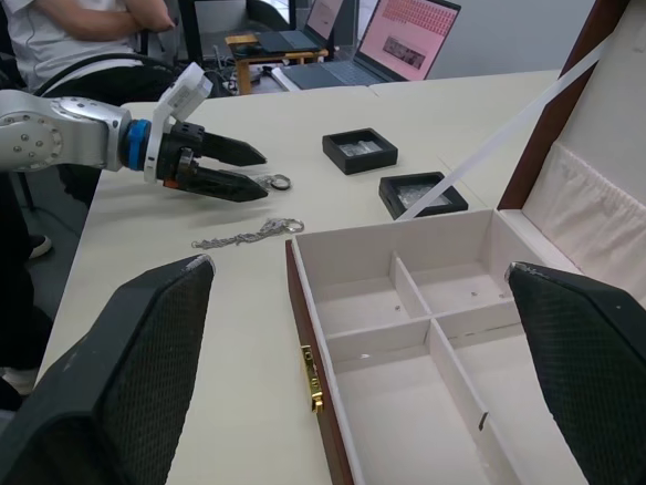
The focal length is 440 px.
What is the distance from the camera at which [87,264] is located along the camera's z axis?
1.212 feet

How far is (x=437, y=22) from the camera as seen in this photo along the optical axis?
41.94 inches

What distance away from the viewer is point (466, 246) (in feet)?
1.130

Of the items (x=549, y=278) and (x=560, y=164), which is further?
(x=560, y=164)

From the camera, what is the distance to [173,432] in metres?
0.078

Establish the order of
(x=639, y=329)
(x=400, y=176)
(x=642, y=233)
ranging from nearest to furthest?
1. (x=639, y=329)
2. (x=642, y=233)
3. (x=400, y=176)

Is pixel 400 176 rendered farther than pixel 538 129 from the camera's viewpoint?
Yes

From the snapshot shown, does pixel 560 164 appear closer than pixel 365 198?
Yes

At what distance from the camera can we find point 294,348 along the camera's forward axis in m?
0.303

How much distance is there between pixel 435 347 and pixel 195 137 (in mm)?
288

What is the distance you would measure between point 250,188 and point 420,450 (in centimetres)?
28.1

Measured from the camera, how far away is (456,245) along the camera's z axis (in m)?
0.343

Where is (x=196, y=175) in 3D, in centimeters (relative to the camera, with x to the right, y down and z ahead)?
(-11.9, -6.3, 40.7)

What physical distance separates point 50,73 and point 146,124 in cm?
106.7

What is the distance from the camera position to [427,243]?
337 mm

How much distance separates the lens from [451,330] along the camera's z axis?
291mm

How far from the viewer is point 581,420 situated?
0.076 m

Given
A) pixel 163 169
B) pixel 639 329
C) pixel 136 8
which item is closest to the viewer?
pixel 639 329

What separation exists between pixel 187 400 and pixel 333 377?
0.141 metres

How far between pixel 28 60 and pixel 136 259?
1.208m

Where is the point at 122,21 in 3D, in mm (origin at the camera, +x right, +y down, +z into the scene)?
(-579, -636, 1232)

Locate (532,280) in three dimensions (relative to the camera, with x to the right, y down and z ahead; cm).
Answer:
(4.5, 0.8, 9.3)

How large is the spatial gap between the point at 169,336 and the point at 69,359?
16mm
